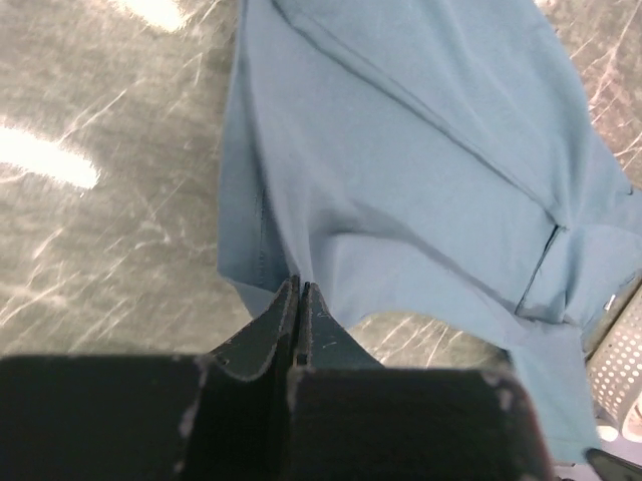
Operator: Estimate the true distance between the spot at pixel (81,114) and the spot at pixel (381,267).
(1) 25.6 centimeters (2) 8.1 centimeters (3) 14.4 centimeters (4) 45.4 centimeters
Robot: (1)
Operator: Estimate the true distance between the spot at pixel (192,438) and the spot at pixel (512,298).
(1) 49.8 centimeters (2) 71.3 centimeters
Robot: (1)
Operator: Estimate the true distance between the spot at pixel (585,283) and the spot at pixel (494,289).
(1) 3.5 centimeters (2) 15.7 centimeters (3) 5.8 centimeters (4) 9.5 centimeters
Robot: (2)
Operator: What distance is the spot at pixel (494,289) from the camera at?
(1) 64.5 centimeters (2) 44.8 centimeters
Robot: (2)
Operator: How far from the camera would you say the spot at pixel (224,173) is?
(1) 47.7 centimeters (2) 27.7 centimeters
Robot: (2)
Operator: Tell me which of the spot at pixel (81,114) and the spot at pixel (512,298) is more distant from the lens.
(1) the spot at pixel (512,298) (2) the spot at pixel (81,114)
Robot: (1)
Operator: Which is farther out, the spot at pixel (585,283) or the spot at pixel (381,267)?
(1) the spot at pixel (585,283) (2) the spot at pixel (381,267)
Robot: (1)
